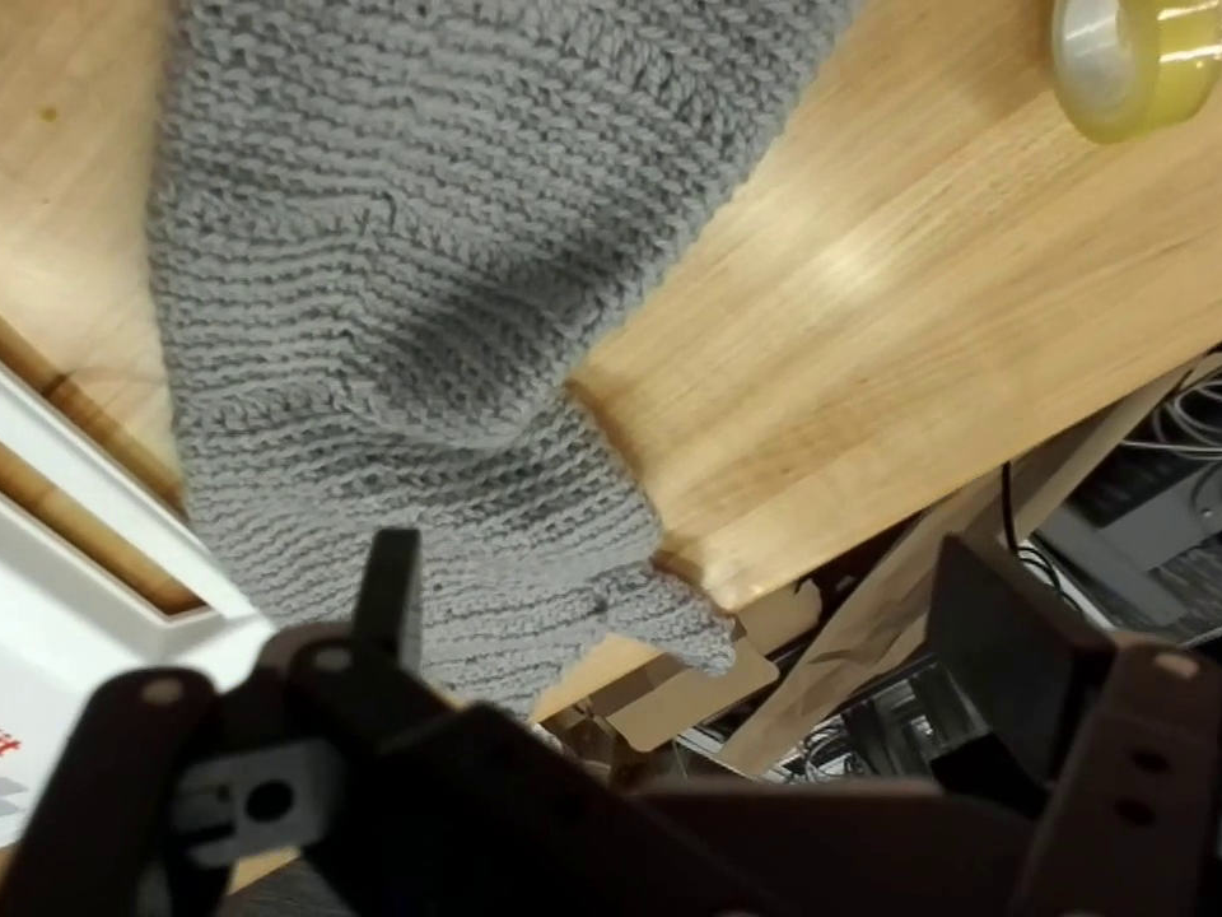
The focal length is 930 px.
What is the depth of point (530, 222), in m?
0.24
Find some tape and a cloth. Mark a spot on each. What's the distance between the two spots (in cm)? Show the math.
Tape: at (1148, 70), depth ≈ 19.7 cm
Cloth: at (439, 266), depth ≈ 25.2 cm
Offset across the image ≈ 15.6 cm
Depth offset = 25.2 − 19.7 = 5.5 cm
Straight-line distance = √(offset across the image² + depth offset²) = √(15.6² + 5.5²) = 16.5 cm
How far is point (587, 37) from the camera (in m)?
0.21
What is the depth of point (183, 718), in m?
0.10
